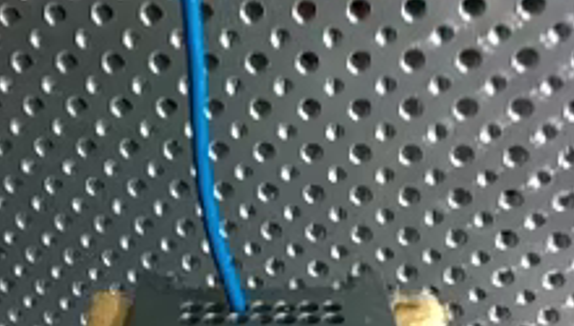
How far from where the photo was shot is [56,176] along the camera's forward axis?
1.155 feet

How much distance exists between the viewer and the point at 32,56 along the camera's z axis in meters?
0.325

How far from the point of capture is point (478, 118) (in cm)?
30.7

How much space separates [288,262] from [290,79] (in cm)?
8.9

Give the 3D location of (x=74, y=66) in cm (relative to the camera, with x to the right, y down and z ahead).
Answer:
(-8.9, -4.0, 32.7)

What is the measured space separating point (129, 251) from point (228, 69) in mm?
108

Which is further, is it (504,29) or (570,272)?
(570,272)

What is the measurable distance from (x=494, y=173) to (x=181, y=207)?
0.135 m

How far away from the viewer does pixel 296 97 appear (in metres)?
0.315

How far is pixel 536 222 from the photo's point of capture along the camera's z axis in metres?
0.327

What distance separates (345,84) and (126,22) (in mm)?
89

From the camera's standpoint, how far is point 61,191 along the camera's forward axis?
1.168 ft

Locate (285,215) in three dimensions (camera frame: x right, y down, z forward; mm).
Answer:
(-1, 23, 344)

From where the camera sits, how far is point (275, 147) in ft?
1.077

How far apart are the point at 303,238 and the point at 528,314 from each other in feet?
0.341

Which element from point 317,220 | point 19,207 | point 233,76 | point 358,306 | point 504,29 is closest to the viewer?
point 358,306

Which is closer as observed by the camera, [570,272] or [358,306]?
[358,306]

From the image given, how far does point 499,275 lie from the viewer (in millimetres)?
343

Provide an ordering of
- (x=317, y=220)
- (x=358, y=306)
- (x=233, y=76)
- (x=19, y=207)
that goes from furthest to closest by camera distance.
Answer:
(x=19, y=207)
(x=317, y=220)
(x=233, y=76)
(x=358, y=306)

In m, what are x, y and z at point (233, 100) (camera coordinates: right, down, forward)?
(-0.022, -0.025, 0.320)

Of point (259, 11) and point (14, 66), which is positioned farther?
point (14, 66)

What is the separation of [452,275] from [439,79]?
9.2 cm

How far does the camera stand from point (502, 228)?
0.329 metres
